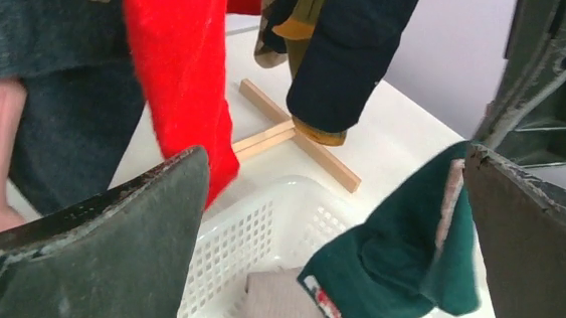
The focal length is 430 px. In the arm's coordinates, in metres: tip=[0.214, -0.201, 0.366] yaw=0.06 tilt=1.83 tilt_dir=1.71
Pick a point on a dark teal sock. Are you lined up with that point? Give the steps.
Dark teal sock: at (404, 263)
Where the gripper would land if lowered straight down: below the image
Offset right in the image ≈ 0.067 m
Offset up in the image ≈ 0.030 m
Image right, in the arm's axes = (cos(yaw), sin(yaw)) = (cos(0.06), sin(0.06)) = (0.998, 0.060)
Image up, in the arm's axes = (-sin(yaw), cos(yaw)) = (-0.060, 0.998)
Move = offset right * image right + offset up * image up = 0.067 * (0.998, 0.060) + 0.030 * (-0.060, 0.998) = (0.065, 0.034) m
Goal = tip + move = (0.214, -0.201) + (0.065, 0.034) = (0.279, -0.167) m
Length of the move = sqrt(0.065^2 + 0.034^2) = 0.073 m
Lined up (within 0.02 m)? 0.073 >= 0.02, so no
